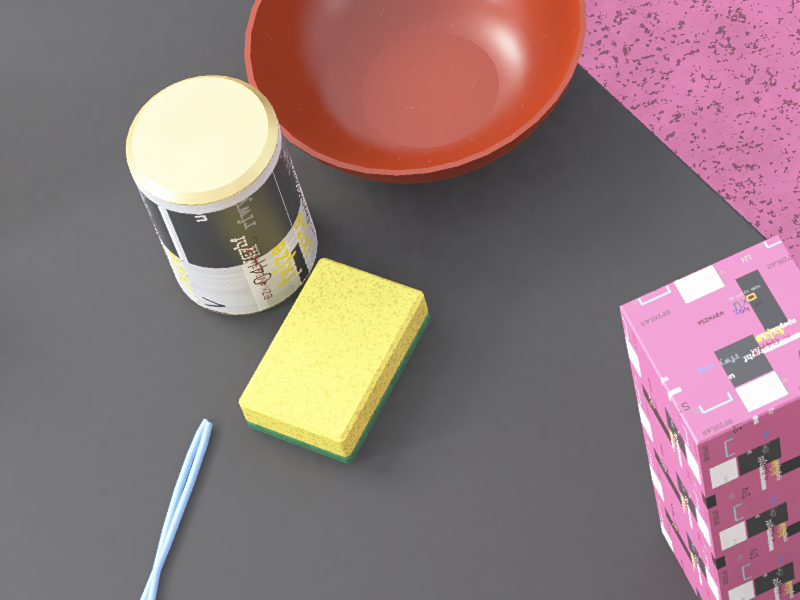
Can you see whether the surface at column 784, row 413 or the bowl at column 412, row 78 is farther from the camera? bowl at column 412, row 78
Now determine: the can at column 222, row 194 or the surface at column 707, row 482, which is farther from the camera? can at column 222, row 194
How far away does the surface at column 360, row 82 sit from the point where this was shot, in centimeters? Roughly is fine. Leave out the unit. 153
Tell me the distance between the camera and the sponge at column 335, row 360. (Unit: centimeters) Roughly is fine. Leave out the unit. 142
Quick one: depth of the surface at column 713, row 277, in centimeters? Roughly is fine. Leave out the unit. 120
distance camera the surface at column 221, row 96
(Unit: centimeters) Roughly is fine. Leave out the unit. 141
Camera distance of the surface at column 576, row 515, in centimeters? Roughly is fine. Leave out the unit. 139
What is the Euclidean distance between the surface at column 576, row 515 and the sponge at column 335, row 360, in centimeters? Roughly is fine. Leave out the unit. 14
